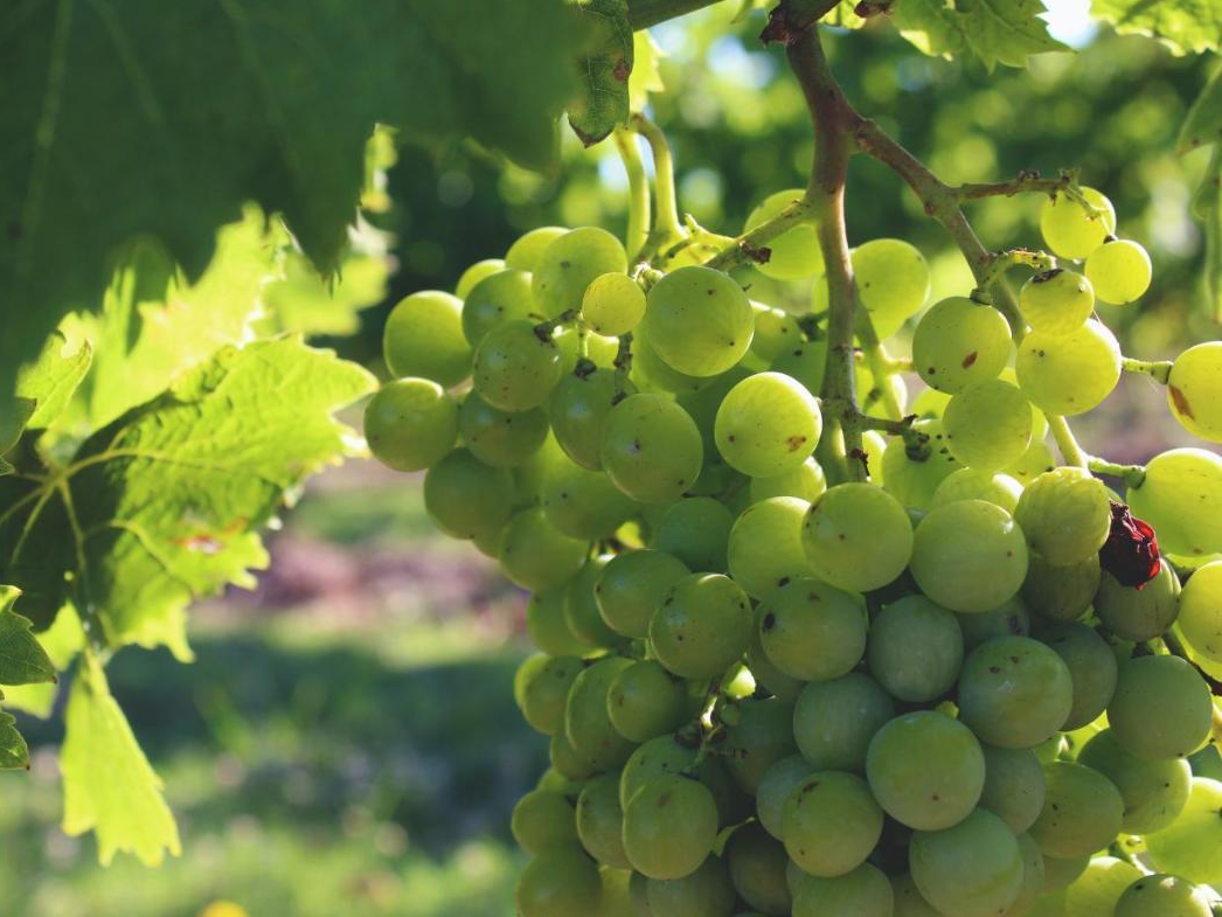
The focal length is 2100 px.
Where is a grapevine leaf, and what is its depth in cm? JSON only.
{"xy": [111, 775], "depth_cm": 37.4}
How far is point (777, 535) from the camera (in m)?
0.29
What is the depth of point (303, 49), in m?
0.23
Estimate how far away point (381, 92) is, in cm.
23.6
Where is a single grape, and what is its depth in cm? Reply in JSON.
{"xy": [768, 425], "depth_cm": 29.7}
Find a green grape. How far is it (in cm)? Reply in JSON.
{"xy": [1014, 692], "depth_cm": 28.0}
